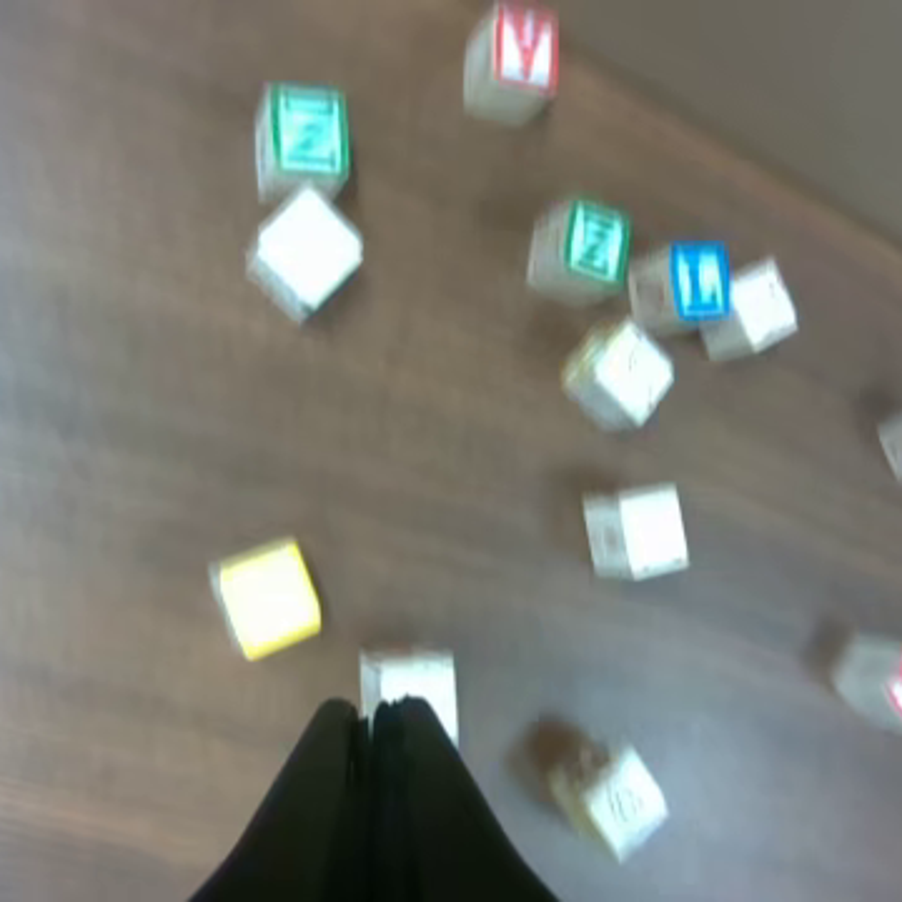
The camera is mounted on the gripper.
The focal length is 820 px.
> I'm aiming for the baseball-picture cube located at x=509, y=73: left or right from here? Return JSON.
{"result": "right"}
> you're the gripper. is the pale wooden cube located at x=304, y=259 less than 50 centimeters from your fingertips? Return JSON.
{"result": true}
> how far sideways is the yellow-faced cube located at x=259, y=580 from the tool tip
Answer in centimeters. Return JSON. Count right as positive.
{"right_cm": -4.2}
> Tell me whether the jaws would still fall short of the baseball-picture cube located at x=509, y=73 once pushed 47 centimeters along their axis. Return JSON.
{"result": false}
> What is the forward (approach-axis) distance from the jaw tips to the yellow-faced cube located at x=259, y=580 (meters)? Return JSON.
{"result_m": 0.165}
